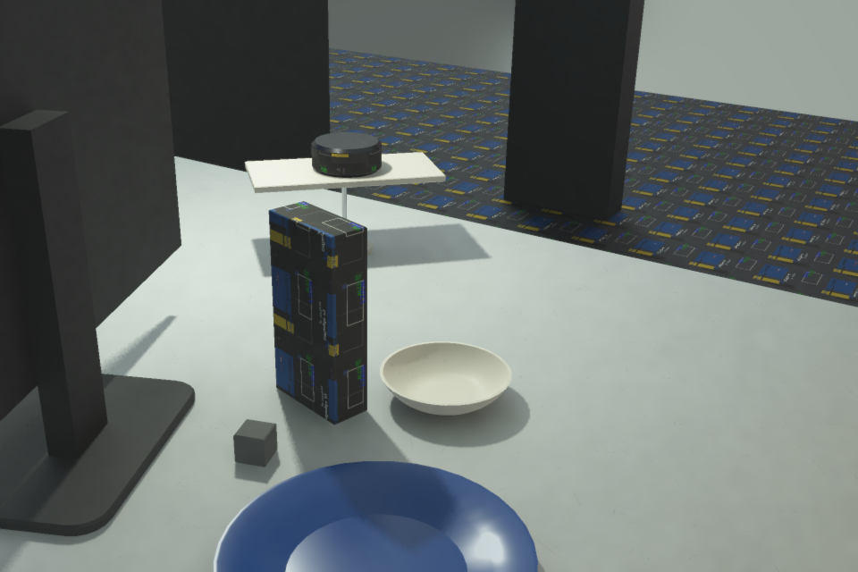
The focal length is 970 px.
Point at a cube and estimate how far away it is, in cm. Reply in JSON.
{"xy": [255, 442], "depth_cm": 78.4}
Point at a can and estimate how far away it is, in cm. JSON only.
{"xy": [346, 155], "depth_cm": 113.8}
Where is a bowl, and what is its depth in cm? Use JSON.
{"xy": [445, 376], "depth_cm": 92.9}
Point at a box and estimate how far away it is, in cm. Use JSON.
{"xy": [320, 309], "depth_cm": 82.0}
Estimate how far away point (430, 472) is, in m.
0.758
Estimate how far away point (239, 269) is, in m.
1.167
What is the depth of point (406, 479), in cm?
75.5
